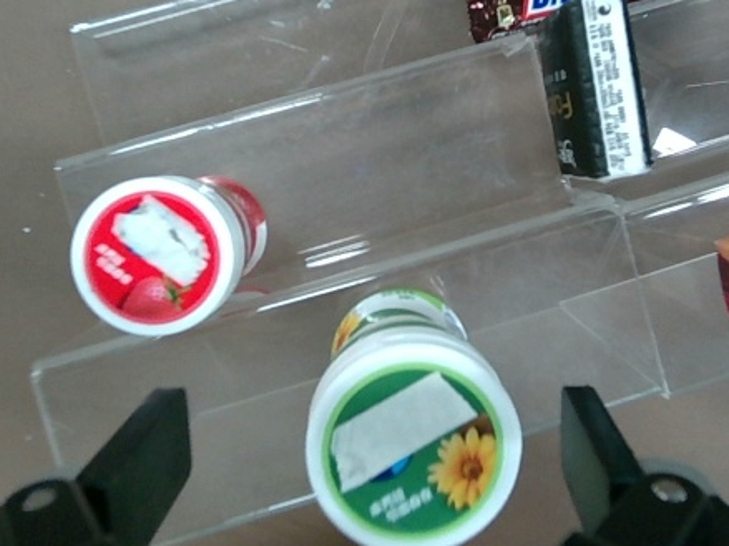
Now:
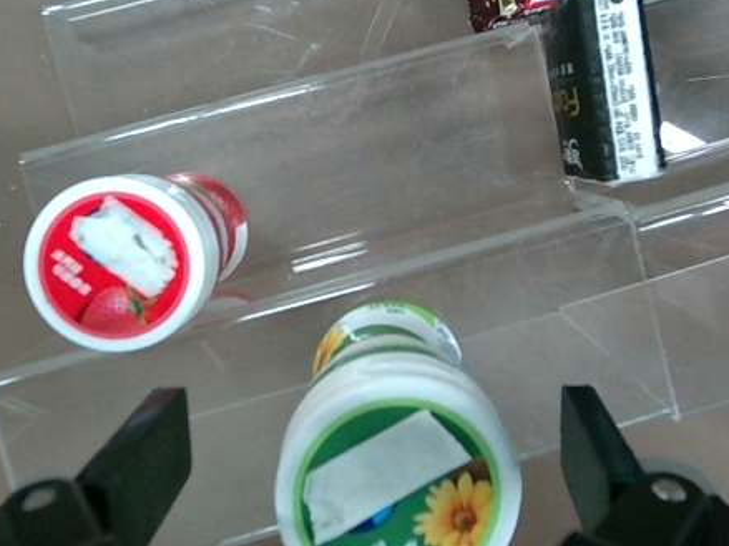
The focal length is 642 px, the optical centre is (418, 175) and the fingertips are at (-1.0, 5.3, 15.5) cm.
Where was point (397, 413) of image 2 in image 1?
[411, 375]
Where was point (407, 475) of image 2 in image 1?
[421, 430]
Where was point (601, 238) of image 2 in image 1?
[594, 229]
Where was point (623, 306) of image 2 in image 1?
[616, 293]
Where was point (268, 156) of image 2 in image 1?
[285, 160]
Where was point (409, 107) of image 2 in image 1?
[415, 113]
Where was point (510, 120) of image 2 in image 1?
[509, 124]
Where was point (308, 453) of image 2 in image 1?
[334, 412]
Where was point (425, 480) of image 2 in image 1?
[437, 434]
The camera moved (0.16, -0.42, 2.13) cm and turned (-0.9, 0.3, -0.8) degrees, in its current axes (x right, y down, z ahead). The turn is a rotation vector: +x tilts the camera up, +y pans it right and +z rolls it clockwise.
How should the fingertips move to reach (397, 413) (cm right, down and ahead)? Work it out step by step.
Match in image 1: (411, 375)
Lens distortion: small
With the camera's turn undone = (411, 375) rotated by (0.9, -0.3, 0.8) degrees = (405, 364)
Shift in y = 364 − 413 = -49 px
Pixels from centre = 364 − 175 = 189 px
Depth = (focal length × move down − pixels from centre × move ahead) ÷ shift = (642 × (-0.42) − 189 × 2.13) ÷ (-49) = (-269.64 − 402.57) ÷ (-49) = -672.21 ÷ (-49) = 13.7 cm
Right of the camera = (x − centre x) × depth ÷ focal length = (397 − 418) × 13.7 ÷ 642 = -0.4 cm
Down from the camera = (y − centre y) × depth ÷ focal length = (413 − 175) × 13.7 ÷ 642 = 5.1 cm
From the fingertips = (right, down, depth) − fingertips = (-0.4, 5.1, 13.7) − (-1.0, 5.3, 15.5) = (0.6, -0.2, -1.8) cm
Between the fingers? yes
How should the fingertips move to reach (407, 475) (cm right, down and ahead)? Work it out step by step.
Match in image 1: (421, 430)
Lens distortion: small
With the camera's turn undone = (421, 430) rotated by (0.9, -0.3, 0.8) degrees = (414, 418)
Shift in y = 418 − 475 = -57 px
Pixels from centre = 418 − 175 = 243 px
Depth = (focal length × move down − pixels from centre × move ahead) ÷ shift = (642 × (-0.42) − 243 × 2.13) ÷ (-57) = (-269.64 − 517.59) ÷ (-57) = -787.23 ÷ (-57) = 13.8 cm
Right of the camera = (x − centre x) × depth ÷ focal length = (407 − 418) × 13.8 ÷ 642 = -0.2 cm
Down from the camera = (y − centre y) × depth ÷ focal length = (475 − 175) × 13.8 ÷ 642 = 6.4 cm
From the fingertips = (right, down, depth) − fingertips = (-0.2, 6.4, 13.8) − (-1.0, 5.3, 15.5) = (0.8, 1.1, -1.7) cm
Between the fingers? yes
